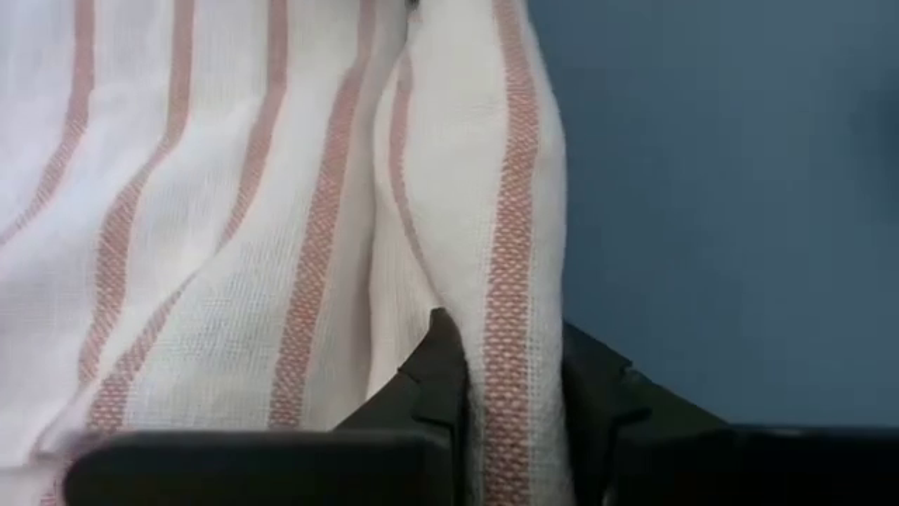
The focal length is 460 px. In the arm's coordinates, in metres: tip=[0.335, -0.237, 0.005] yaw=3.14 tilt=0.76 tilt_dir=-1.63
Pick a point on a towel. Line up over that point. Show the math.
Towel: at (283, 159)
Going straight down, the gripper lands at: (495, 338)
Offset right in the image ≈ -0.062 m
Offset up in the image ≈ 0.057 m
Image right, in the arm's axes = (cos(yaw), sin(yaw)) = (cos(3.14), sin(3.14)) = (-1.000, 0.002)
Image up, in the arm's axes = (-sin(yaw), cos(yaw)) = (-0.002, -1.000)
Move = offset right × image right + offset up × image up = -0.062 × (-1.000, 0.002) + 0.057 × (-0.002, -1.000) = (0.062, -0.057) m
Target = tip + move = (0.335, -0.237) + (0.062, -0.057) = (0.397, -0.294) m
Distance to move = √(0.062² + (-0.057)²) = 0.084 m
Lined up already (within 0.02 m)? 0.084 ≥ 0.02, so no
